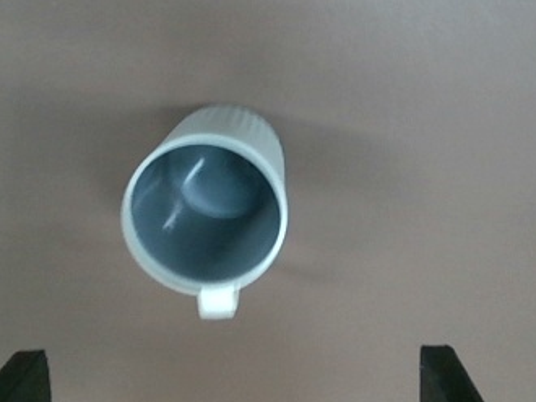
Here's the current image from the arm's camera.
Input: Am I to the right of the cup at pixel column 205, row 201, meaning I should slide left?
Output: yes
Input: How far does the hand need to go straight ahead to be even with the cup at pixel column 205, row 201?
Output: 24.2 cm
